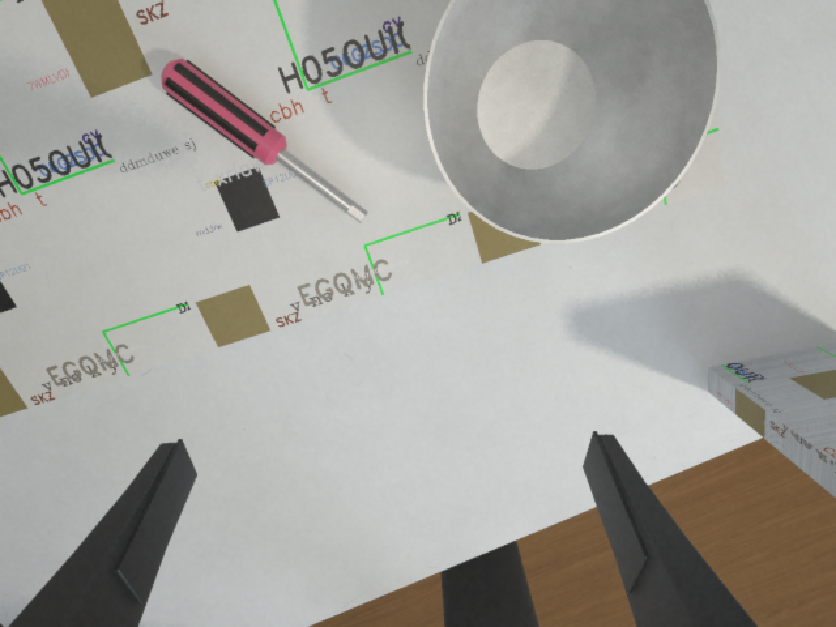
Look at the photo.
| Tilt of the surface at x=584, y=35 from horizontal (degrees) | 46 |
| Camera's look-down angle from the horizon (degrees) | 71 |
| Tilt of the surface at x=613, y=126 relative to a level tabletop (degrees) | 48 |
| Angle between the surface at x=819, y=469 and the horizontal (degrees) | 90 |
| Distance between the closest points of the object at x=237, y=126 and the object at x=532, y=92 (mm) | 59 |
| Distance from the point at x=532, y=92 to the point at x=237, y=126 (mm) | 159 |
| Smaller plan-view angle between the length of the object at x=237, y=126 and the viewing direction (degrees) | 50 |
